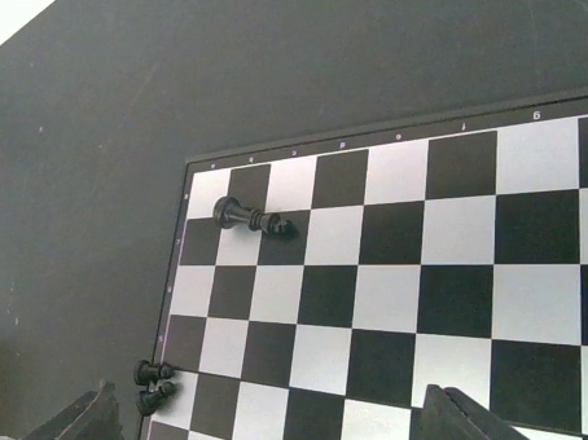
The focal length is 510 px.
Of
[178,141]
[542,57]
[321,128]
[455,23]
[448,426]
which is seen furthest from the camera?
[178,141]

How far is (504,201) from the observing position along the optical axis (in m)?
0.23

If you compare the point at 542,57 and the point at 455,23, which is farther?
the point at 455,23

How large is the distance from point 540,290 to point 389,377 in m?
0.07

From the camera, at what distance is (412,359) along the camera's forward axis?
22.6 cm

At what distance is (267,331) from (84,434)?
200 mm

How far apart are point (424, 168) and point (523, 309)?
0.264 feet

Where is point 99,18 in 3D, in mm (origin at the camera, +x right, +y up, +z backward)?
(-204, 211, -523)

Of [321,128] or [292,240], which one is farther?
[321,128]

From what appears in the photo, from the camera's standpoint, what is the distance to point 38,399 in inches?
15.17

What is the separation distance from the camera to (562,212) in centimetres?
21.4

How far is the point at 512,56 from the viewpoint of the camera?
10.39 inches

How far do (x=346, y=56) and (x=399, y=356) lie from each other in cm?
18.8

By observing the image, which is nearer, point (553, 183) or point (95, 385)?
point (553, 183)

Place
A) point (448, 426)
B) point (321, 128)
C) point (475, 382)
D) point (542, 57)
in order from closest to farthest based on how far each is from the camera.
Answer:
point (448, 426), point (475, 382), point (542, 57), point (321, 128)

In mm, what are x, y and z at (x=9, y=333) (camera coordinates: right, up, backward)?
(-259, -103, -437)

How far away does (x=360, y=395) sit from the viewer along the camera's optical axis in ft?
0.76

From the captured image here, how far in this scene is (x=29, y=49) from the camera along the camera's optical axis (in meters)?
0.60

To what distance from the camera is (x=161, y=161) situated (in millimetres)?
391

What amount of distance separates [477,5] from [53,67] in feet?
1.49

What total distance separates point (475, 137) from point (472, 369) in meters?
0.10

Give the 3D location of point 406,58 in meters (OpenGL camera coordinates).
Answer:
(0.063, 0.092, -0.297)

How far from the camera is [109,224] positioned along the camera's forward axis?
0.40m
